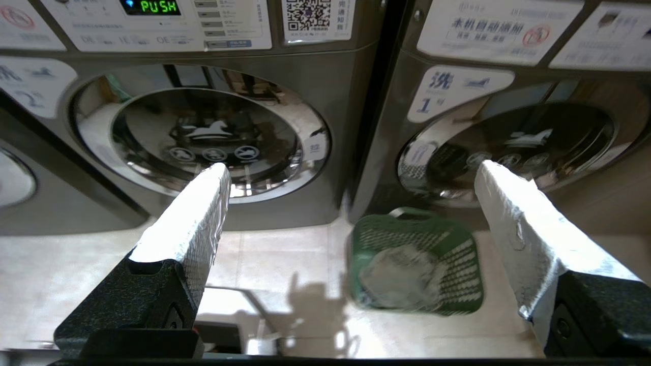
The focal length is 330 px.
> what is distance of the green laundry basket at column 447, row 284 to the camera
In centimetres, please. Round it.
112
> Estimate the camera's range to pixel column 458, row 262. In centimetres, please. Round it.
110
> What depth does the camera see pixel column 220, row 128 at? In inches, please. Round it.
28
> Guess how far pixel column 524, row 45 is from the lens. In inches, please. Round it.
19
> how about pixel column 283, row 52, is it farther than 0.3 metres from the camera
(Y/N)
Y
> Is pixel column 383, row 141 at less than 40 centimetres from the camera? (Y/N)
N
